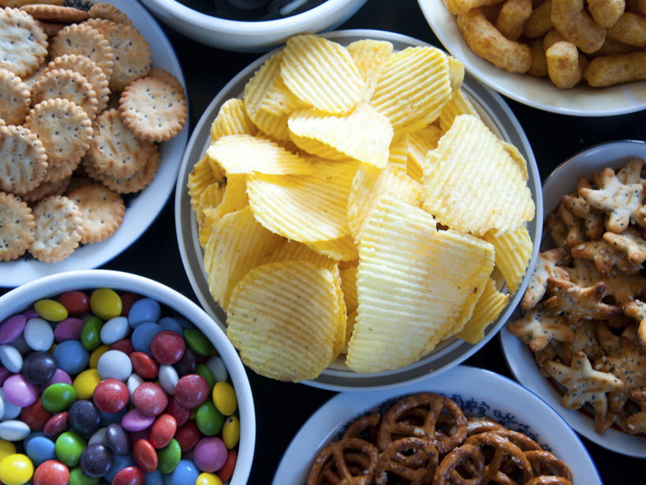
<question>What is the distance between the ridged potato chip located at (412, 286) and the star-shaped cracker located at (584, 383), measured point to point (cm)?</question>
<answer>12.4 cm</answer>
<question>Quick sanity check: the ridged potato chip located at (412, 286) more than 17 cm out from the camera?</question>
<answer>yes</answer>
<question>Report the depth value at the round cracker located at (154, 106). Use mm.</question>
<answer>410 mm</answer>
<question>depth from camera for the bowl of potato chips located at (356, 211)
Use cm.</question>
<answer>37.0 cm</answer>
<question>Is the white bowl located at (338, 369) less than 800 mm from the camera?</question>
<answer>yes</answer>
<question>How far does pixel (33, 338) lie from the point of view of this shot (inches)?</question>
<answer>13.6 in</answer>
